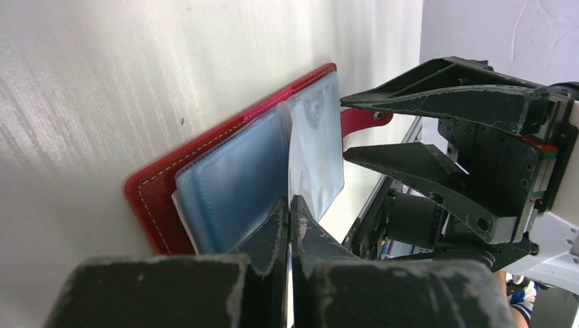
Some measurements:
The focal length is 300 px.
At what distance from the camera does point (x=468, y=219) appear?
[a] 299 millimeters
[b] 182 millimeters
b

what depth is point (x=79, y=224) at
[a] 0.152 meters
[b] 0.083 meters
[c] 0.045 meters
b

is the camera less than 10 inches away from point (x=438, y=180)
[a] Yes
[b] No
a

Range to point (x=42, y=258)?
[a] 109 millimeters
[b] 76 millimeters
b

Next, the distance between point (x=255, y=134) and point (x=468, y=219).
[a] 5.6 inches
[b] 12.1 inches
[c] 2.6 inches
a

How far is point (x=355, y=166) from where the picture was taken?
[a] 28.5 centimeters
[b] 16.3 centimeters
a

